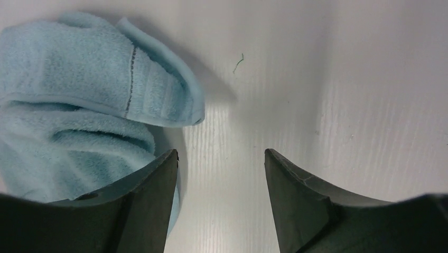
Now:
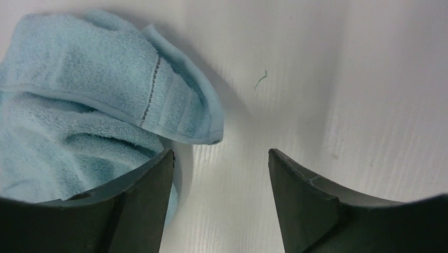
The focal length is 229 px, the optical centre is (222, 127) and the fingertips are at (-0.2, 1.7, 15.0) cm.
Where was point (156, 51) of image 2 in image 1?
[130, 42]
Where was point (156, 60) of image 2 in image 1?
[131, 51]
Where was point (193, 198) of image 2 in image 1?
[189, 187]
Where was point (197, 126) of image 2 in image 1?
[180, 109]
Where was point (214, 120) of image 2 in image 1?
[196, 101]
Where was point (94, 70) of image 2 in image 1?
[75, 71]
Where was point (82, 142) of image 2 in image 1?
[69, 138]
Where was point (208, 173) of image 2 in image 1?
[200, 159]
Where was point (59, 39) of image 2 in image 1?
[37, 46]
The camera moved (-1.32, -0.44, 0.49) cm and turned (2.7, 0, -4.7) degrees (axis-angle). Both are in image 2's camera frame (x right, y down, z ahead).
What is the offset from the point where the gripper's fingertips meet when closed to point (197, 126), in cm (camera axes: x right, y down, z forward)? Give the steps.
Same point in image 1: (180, 109)
Lens distortion: small
Corrected for the turn = (180, 109) rotated by (-2.7, 0, 4.7) degrees = (181, 116)
Parallax in x = 181 - 197 = -16 px
Pixels from centre = 181 - 222 = -41 px
Depth = (focal length * move right - pixels from centre * move ahead) / parallax = (229 * (-1.32) - (-41) * 0.49) / (-16) = (-302.28 - (-20.09)) / (-16) = -282.19 / (-16) = 17.6 cm
Right of the camera = (x - centre x) * depth / focal length = (197 - 222) * 17.6 / 229 = -1.9 cm
Down from the camera = (y - centre y) * depth / focal length = (126 - 127) * 17.6 / 229 = -0.1 cm
Offset = (right, down, depth) - fingertips = (-1.9, -0.1, 17.6) - (-0.2, 1.7, 15.0) = (-1.7, -1.8, 2.6) cm
Between the fingers? no
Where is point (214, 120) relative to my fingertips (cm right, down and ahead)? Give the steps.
Same point in image 1: (196, 101)
Lens distortion: small
Corrected for the turn = (196, 101) rotated by (-2.7, 0, 4.7) degrees = (198, 110)
Parallax in x = 198 - 214 = -16 px
Pixels from centre = 198 - 222 = -24 px
Depth = (focal length * move right - pixels from centre * move ahead) / parallax = (229 * (-1.32) - (-24) * 0.49) / (-16) = (-302.28 - (-11.76)) / (-16) = -290.52 / (-16) = 18.2 cm
Right of the camera = (x - centre x) * depth / focal length = (214 - 222) * 18.2 / 229 = -0.6 cm
Down from the camera = (y - centre y) * depth / focal length = (120 - 127) * 18.2 / 229 = -0.6 cm
Offset = (right, down, depth) - fingertips = (-0.6, -0.6, 18.2) - (-0.2, 1.7, 15.0) = (-0.4, -2.3, 3.2) cm
Between the fingers? no
